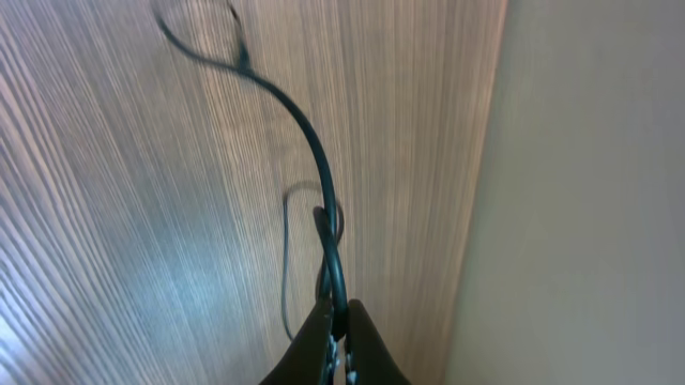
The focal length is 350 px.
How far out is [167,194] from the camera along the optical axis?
1.114ft

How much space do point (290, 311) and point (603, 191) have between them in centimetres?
42.6

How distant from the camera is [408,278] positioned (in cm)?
58.7

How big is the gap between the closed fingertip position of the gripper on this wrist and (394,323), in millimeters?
578

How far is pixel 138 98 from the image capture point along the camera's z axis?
0.963ft

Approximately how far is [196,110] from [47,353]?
0.294 meters

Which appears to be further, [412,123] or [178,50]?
[412,123]

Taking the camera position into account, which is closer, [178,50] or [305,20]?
[178,50]

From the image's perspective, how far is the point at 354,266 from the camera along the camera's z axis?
0.514 m

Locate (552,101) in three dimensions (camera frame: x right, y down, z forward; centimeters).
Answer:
(26.1, -11.5, 42.8)

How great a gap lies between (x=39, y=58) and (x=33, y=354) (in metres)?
0.291

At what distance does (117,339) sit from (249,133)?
274mm

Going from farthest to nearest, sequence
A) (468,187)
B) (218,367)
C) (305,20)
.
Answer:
(468,187)
(218,367)
(305,20)

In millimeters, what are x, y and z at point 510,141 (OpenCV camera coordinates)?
(241, -75, 498)

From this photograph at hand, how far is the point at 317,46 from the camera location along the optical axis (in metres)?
0.347

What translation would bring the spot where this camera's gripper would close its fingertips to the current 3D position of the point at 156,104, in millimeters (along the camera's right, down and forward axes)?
(-162, -112, 207)

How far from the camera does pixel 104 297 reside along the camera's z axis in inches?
13.95

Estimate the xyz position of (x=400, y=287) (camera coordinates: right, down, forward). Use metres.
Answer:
(0.098, 0.159, 0.588)

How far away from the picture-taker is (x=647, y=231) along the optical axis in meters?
0.376

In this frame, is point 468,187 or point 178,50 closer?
point 178,50

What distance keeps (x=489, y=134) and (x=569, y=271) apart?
0.222 m

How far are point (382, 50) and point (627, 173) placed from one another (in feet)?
0.990

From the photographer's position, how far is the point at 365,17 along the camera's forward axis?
35.7 centimetres

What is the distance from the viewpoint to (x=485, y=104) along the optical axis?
49.3 centimetres

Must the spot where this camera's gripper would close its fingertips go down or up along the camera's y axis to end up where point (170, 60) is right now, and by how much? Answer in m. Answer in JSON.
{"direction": "up", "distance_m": 0.147}

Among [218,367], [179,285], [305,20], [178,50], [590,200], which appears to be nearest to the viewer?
[178,50]

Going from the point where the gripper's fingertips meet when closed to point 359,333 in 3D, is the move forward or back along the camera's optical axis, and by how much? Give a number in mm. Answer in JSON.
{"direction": "back", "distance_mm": 24}
